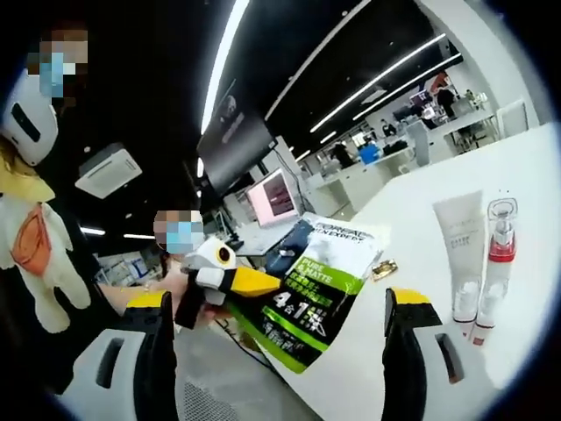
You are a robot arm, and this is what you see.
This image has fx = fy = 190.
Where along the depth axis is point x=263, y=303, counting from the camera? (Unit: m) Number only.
0.161
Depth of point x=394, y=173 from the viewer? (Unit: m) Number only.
2.329
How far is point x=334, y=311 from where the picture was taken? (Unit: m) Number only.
0.127
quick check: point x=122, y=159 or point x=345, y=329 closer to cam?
point x=345, y=329
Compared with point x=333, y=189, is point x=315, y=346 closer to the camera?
yes
